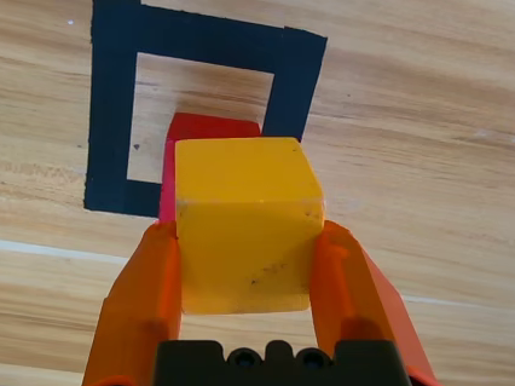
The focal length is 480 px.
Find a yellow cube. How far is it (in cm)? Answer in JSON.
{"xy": [250, 197], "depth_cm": 12.8}
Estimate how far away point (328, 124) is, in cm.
22.7
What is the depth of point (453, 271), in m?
0.268
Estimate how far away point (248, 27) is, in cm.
20.7
